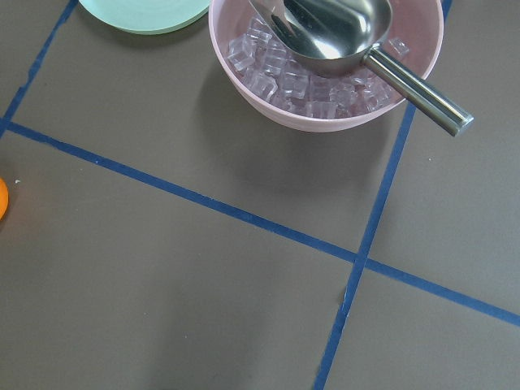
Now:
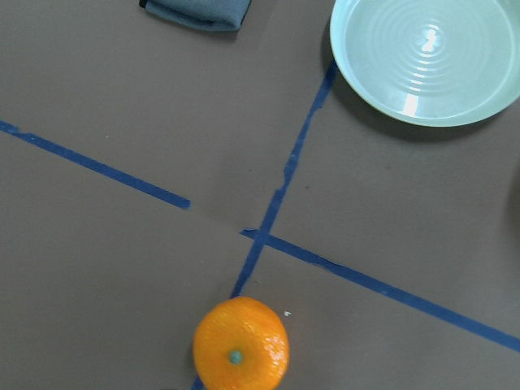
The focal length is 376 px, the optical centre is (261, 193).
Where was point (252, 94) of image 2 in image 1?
[10, 13]
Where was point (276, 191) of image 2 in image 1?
[20, 88]
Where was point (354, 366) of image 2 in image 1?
[66, 218]
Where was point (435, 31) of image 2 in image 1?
out of view
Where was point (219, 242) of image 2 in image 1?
out of view
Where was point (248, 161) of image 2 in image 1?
[0, 65]
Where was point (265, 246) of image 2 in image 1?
[6, 130]
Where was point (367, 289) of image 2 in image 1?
[84, 160]
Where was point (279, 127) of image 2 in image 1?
[29, 38]
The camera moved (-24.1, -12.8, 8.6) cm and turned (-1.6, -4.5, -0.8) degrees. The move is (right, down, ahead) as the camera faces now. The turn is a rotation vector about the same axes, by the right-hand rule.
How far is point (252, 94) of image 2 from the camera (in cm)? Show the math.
In image 1: (10, 13)
Lens distortion: small
Without the rotation = (10, 13) rotated by (1.6, 4.5, 0.8) degrees = (50, 6)
Parallax in x = 50 − 252 = -202 px
Pixels from centre = 50 − 261 = -211 px
Depth = (focal length × move right − pixels from centre × move ahead) ÷ parallax = (376 × (-24.1) − (-211) × 8.6) ÷ (-202) = (-9061.6 − (-1814.6)) ÷ (-202) = -7247 ÷ (-202) = 35.9 cm
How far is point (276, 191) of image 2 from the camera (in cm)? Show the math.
In image 1: (20, 88)
Lens distortion: small
Without the rotation = (20, 88) rotated by (1.6, 4.5, 0.8) degrees = (59, 79)
Parallax in x = 59 − 276 = -217 px
Pixels from centre = 59 − 261 = -202 px
Depth = (focal length × move right − pixels from centre × move ahead) ÷ parallax = (376 × (-24.1) − (-202) × 8.6) ÷ (-217) = (-9061.6 − (-1737.2)) ÷ (-217) = -7324.4 ÷ (-217) = 33.8 cm
